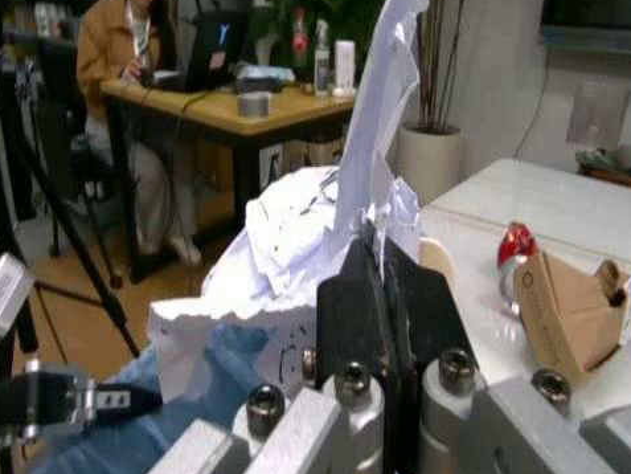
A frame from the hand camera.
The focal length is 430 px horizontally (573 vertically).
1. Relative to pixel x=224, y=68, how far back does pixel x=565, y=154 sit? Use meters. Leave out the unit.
0.44
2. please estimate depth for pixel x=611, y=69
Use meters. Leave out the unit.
2.18
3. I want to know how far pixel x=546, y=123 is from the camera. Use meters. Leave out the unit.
2.44
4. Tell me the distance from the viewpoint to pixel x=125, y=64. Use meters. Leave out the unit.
2.10
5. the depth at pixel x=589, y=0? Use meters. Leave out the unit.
2.10
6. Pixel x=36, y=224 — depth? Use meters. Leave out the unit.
2.67
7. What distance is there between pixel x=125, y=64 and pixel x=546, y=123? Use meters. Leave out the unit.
2.28
